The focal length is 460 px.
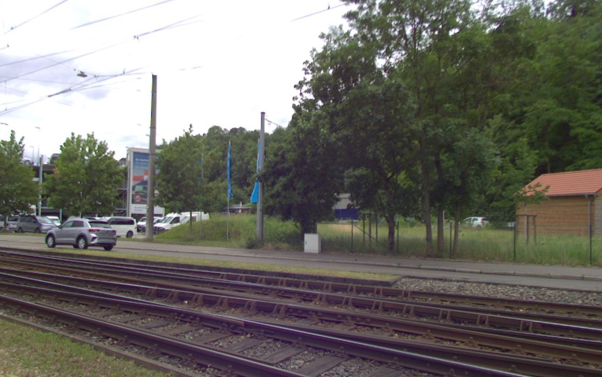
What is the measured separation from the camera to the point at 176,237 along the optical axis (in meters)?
34.5

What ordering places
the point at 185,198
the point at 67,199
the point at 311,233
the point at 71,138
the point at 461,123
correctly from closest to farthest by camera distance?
1. the point at 461,123
2. the point at 311,233
3. the point at 185,198
4. the point at 67,199
5. the point at 71,138

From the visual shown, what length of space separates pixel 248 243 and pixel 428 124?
1208 cm

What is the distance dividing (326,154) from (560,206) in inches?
838

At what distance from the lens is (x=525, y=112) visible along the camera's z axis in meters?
63.2

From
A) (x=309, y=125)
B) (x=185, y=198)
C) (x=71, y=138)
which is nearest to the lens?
(x=309, y=125)

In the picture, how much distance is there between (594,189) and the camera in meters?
31.6

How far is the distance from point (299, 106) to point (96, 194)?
20177mm

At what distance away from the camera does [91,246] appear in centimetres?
2117

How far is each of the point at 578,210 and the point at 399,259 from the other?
16969 millimetres

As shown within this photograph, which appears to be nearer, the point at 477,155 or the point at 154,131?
the point at 477,155

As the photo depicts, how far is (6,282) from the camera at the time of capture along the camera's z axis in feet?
35.0

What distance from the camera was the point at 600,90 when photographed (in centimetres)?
5552

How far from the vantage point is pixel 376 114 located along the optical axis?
714 inches

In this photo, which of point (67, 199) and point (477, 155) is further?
point (67, 199)

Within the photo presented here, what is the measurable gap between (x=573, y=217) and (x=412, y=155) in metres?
15.6

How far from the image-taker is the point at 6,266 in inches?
546

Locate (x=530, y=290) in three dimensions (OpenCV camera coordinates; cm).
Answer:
(500, 219, 1088)

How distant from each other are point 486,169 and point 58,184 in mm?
29931

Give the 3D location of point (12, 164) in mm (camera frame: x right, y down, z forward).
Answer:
(-26804, -2188, 40206)

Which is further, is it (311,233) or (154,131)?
(154,131)

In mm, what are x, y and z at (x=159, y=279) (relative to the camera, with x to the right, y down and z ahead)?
(-3633, 2275, 11514)

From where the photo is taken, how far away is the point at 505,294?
10724 millimetres
